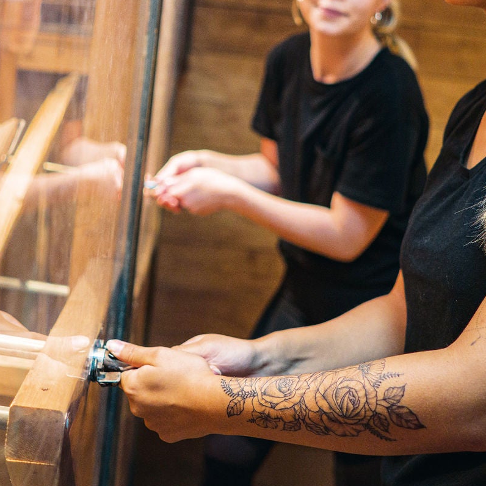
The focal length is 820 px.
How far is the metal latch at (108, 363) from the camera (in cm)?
75.2
